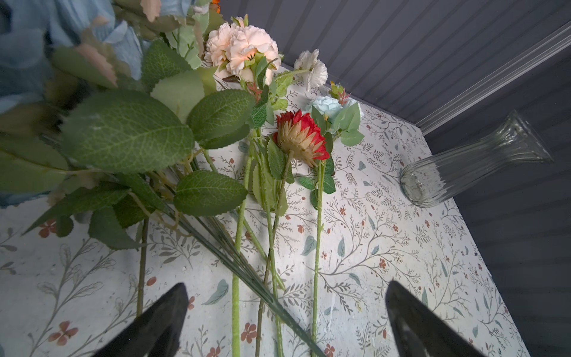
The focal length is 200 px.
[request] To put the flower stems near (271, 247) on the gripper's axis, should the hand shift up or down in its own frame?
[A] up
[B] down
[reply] [B] down
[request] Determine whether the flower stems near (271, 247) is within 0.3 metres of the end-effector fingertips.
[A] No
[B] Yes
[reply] [B] Yes
